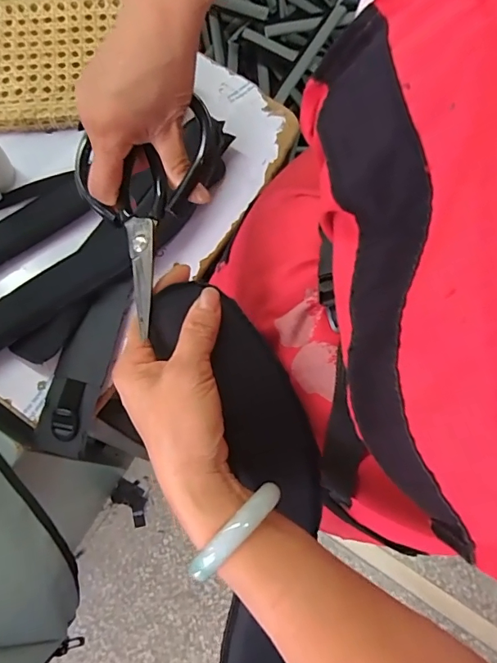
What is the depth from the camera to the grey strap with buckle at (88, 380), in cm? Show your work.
Edges: (117, 283), (60, 456)
Physical size parallel to the image plane ≈ 22.5 cm
Size in pixels = √((117 − 60)² + (456 − 283)²) = 182 px
Focal length ≈ 460 px
Depth = focal length × physical size / size in pixels = 460 × 22.5 / 182 = 56.9 cm
